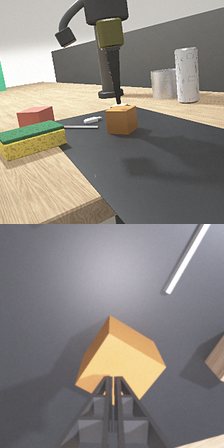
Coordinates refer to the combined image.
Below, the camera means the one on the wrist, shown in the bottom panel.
what's the in-plane offset to the driver bit from the tool tip's line
A rough figure will do.
right by 5 centimetres; up by 7 centimetres
To point the jaws dead-on at the block seen at column 120, row 359, how much should they move horizontally and vertically in the end effector's frame? A rough figure will do.
right by 0 centimetres; up by 1 centimetre
How far away does the driver bit sit from the point where this was shot? A rough figure will do.
14 centimetres
